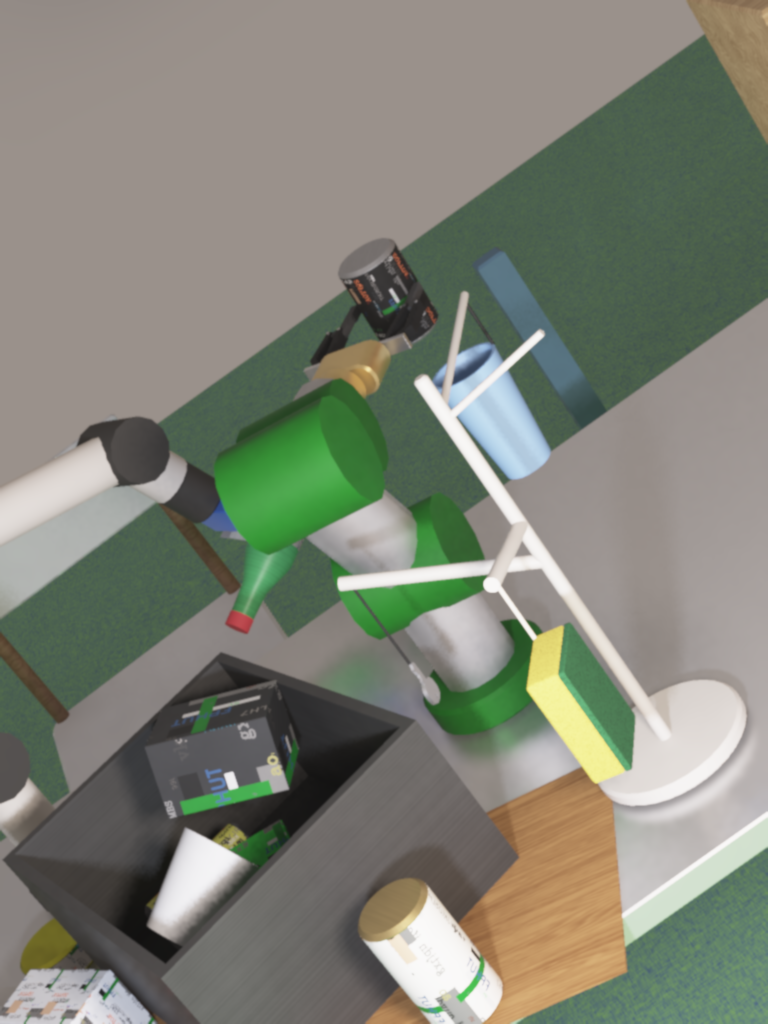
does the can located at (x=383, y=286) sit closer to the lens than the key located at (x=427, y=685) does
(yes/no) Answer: no
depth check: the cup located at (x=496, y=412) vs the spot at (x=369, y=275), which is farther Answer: spot at (x=369, y=275)
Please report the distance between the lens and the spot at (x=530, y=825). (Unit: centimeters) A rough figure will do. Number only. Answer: 174
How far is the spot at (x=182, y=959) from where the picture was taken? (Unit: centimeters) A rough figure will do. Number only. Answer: 156
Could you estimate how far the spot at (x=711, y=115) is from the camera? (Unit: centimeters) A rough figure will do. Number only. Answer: 551
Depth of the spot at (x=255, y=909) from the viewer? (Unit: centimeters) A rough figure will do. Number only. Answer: 159
